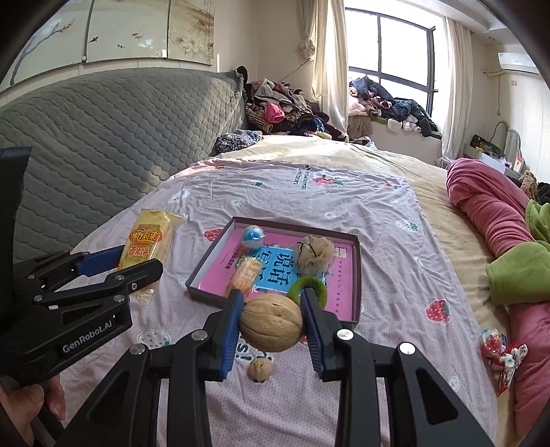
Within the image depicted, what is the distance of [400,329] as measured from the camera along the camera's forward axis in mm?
289

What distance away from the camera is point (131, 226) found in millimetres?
529

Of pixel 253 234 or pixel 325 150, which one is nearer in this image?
pixel 253 234

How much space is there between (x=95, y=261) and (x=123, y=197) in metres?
0.694

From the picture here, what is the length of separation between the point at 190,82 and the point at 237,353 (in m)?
1.336

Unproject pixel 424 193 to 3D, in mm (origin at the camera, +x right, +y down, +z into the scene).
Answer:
(676, -209, 751)

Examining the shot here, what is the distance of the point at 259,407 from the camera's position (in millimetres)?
209

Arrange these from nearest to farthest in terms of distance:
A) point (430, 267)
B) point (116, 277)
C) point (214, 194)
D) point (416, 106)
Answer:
1. point (116, 277)
2. point (430, 267)
3. point (214, 194)
4. point (416, 106)

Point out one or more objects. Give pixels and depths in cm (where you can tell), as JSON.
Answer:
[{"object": "blue ball", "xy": [253, 235], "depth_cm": 42.7}, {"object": "small yellow snack", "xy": [246, 273], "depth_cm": 37.8}, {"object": "shallow box", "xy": [358, 271], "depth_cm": 38.5}, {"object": "beige mesh pouch", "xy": [315, 256]}, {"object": "walnut", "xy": [272, 325], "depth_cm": 9.2}, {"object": "green hair tie", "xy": [309, 285]}]

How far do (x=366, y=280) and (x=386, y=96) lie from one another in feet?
9.859

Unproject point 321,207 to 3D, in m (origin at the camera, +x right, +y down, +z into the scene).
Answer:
(0.139, -0.093, 0.590)

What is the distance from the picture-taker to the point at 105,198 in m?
0.571

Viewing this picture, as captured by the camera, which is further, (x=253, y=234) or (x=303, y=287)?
(x=253, y=234)

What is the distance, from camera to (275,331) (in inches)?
3.59

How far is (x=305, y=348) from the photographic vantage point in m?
0.289

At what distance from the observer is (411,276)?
390 millimetres

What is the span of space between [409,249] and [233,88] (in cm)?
165.3

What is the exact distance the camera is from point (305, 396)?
219 mm
